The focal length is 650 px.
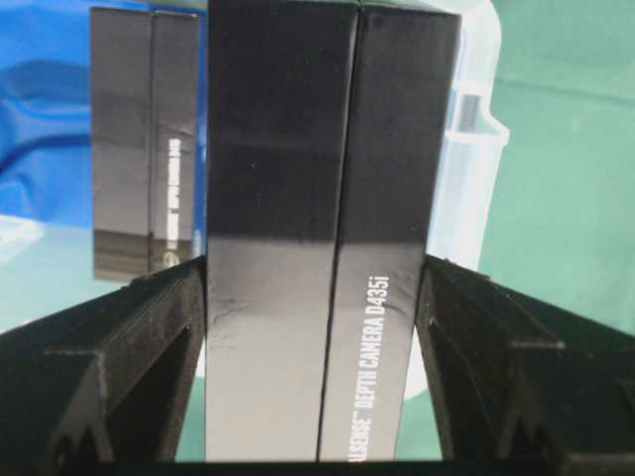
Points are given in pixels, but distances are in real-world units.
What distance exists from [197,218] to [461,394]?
0.251m

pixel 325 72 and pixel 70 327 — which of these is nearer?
pixel 70 327

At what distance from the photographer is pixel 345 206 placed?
0.138m

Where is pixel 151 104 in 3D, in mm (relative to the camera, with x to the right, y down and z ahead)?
(-82, -71, 325)

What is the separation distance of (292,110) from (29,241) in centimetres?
37.5

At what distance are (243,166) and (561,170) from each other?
0.353 m

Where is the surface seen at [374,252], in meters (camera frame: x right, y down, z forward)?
(0.013, 0.001, 0.142)

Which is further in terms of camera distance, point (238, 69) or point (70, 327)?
point (238, 69)

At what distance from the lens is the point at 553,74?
41.4 centimetres

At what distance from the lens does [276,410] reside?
16.3 centimetres

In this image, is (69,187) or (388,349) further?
(69,187)

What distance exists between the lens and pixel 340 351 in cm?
15.3

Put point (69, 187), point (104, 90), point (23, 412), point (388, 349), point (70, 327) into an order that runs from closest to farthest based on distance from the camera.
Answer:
point (23, 412)
point (70, 327)
point (388, 349)
point (104, 90)
point (69, 187)

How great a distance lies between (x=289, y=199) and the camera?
0.450 ft

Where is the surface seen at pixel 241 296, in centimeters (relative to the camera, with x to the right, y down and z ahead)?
(-1.6, 1.1, 14.4)

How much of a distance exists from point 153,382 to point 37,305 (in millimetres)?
379

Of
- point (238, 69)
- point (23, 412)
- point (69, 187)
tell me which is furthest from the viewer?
point (69, 187)

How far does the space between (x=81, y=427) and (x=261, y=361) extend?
7.0cm

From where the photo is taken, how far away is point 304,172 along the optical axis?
0.442 feet

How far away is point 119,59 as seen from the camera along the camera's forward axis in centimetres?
31.9

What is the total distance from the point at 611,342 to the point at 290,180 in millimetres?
70

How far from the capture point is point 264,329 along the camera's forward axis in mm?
149

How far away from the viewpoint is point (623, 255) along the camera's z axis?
44.9cm
